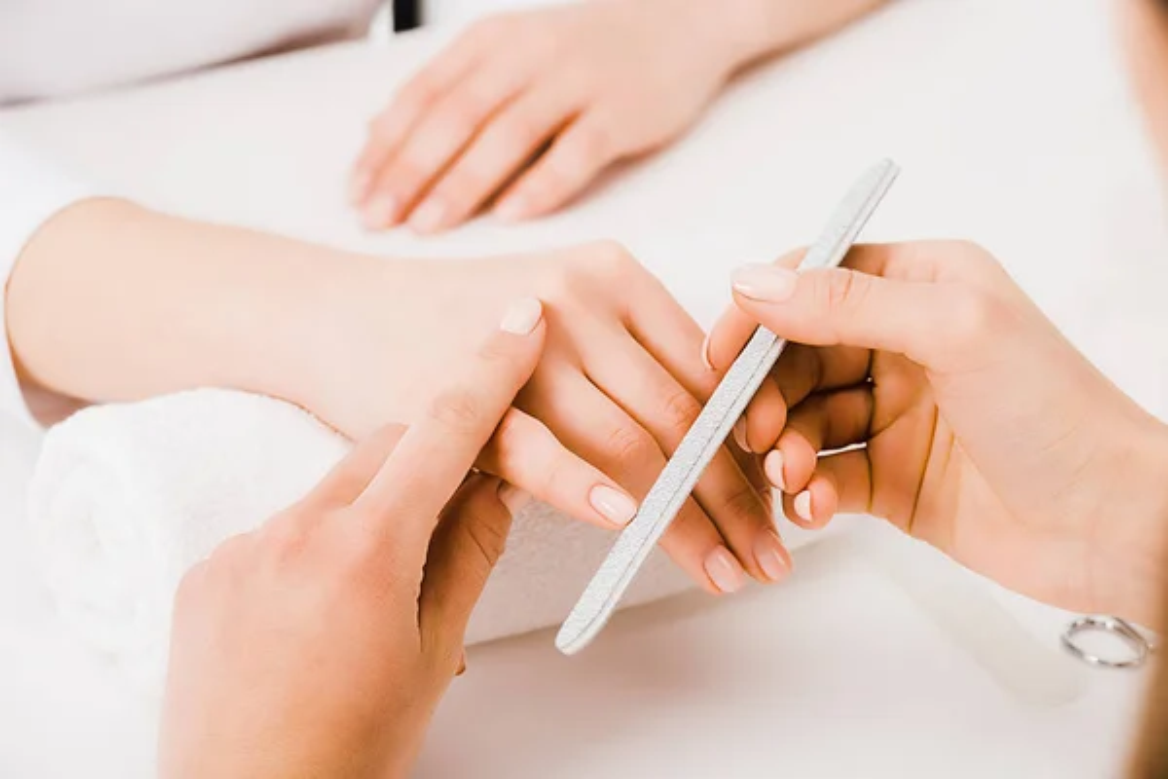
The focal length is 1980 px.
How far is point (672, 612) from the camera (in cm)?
77.0
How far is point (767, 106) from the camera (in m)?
0.99
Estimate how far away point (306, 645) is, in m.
0.65
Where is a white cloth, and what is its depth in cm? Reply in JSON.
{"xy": [222, 489], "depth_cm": 70.5}
